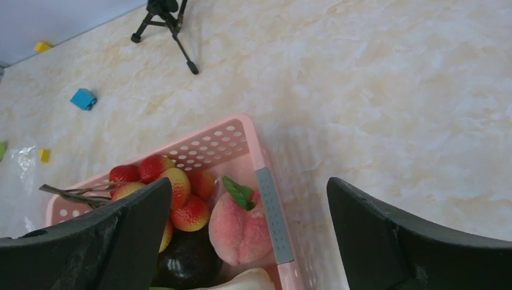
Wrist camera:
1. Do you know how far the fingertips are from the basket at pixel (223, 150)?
It measures 16.5 centimeters.
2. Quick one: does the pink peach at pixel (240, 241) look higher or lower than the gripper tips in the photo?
The pink peach at pixel (240, 241) is lower in the photo.
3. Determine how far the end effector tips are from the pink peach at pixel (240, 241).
Roughly 11.1 centimeters.
